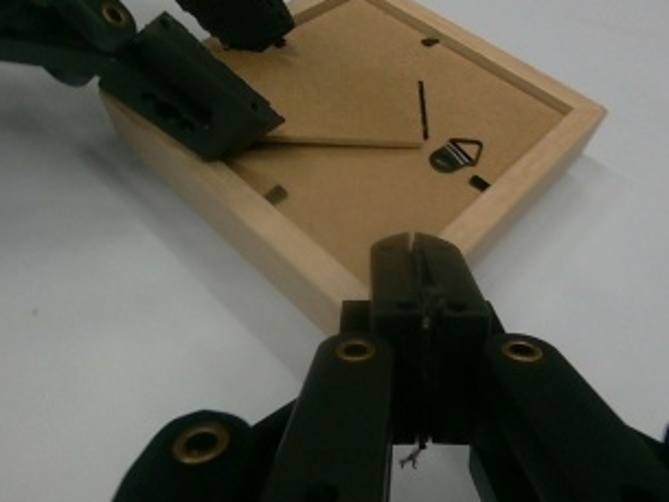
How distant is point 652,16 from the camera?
25.2 cm

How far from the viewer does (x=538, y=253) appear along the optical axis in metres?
0.16

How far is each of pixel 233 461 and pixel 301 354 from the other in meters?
0.09

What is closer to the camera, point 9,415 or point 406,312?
point 406,312

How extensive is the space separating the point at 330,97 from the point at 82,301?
3.89 inches

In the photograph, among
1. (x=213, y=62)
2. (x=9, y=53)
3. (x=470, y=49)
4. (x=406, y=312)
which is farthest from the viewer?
(x=470, y=49)

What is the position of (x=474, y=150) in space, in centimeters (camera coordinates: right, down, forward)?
(4.5, -3.2, 15.0)

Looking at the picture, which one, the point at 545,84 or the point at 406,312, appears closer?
the point at 406,312

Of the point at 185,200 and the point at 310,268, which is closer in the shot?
the point at 310,268

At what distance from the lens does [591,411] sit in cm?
5.5

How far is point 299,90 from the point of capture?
155 millimetres

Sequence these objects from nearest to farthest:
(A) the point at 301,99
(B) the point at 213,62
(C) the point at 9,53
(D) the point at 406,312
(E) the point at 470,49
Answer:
(D) the point at 406,312, (C) the point at 9,53, (B) the point at 213,62, (A) the point at 301,99, (E) the point at 470,49

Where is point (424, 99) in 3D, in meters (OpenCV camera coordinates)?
(0.031, -0.052, 0.161)

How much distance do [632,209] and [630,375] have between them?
0.226 ft

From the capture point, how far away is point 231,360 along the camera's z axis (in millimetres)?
138

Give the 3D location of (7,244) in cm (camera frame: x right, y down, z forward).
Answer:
(-10.4, -0.2, 15.8)

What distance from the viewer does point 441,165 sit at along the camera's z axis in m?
0.15

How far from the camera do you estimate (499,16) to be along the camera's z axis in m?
0.24

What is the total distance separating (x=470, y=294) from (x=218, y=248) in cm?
10.4

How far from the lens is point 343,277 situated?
0.12m

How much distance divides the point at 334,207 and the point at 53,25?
75 millimetres

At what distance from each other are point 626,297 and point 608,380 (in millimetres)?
32

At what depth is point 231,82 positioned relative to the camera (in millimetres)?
119
